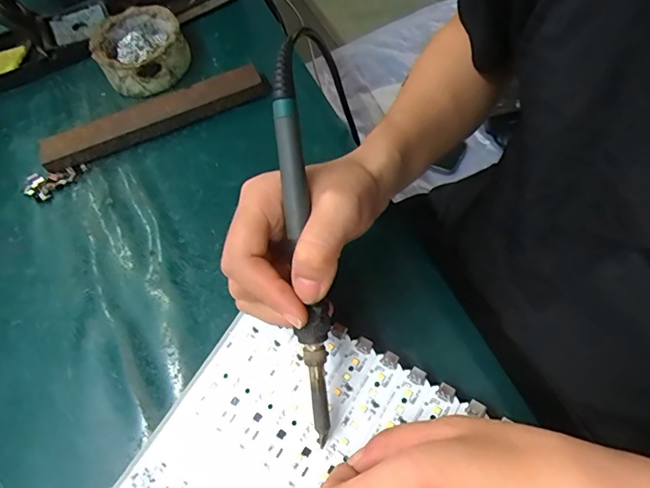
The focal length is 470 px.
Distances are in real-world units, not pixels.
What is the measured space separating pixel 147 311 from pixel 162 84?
0.766 ft

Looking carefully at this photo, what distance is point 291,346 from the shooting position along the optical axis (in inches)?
11.17

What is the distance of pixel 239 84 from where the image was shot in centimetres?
41.9

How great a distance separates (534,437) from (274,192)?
0.516 ft

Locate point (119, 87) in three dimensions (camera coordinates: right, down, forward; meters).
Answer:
(-0.193, -0.146, 0.445)

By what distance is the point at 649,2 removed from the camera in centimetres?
19.8

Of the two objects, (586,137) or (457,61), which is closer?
(586,137)

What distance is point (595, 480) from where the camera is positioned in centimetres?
17.2

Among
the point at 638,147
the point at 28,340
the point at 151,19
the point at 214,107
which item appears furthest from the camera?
the point at 151,19

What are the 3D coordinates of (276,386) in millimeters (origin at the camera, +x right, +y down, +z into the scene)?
(-28, 83, 275)

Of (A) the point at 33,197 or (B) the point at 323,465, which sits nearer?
(B) the point at 323,465

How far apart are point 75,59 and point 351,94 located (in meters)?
0.510

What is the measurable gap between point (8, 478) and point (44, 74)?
1.302 ft

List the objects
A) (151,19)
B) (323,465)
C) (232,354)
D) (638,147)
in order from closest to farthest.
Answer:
(638,147), (323,465), (232,354), (151,19)

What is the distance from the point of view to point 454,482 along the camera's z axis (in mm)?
175

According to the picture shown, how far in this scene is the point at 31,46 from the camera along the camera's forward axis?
494 mm

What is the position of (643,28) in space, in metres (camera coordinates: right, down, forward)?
(0.134, -0.091, 0.204)

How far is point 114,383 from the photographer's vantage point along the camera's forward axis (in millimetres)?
301

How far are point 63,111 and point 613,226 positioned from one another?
0.475 meters

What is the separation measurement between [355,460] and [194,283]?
169mm

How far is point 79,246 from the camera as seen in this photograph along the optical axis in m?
0.364

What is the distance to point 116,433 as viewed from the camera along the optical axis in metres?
0.284

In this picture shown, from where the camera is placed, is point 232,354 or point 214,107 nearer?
point 232,354
